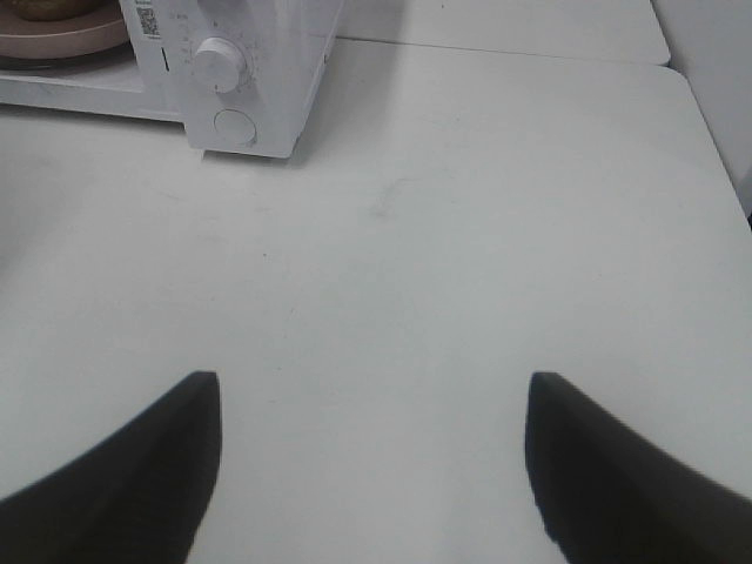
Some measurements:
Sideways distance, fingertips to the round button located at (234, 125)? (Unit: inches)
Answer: 4.4 in left or so.
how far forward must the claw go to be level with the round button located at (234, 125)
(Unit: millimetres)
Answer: 411 mm from the fingertips.
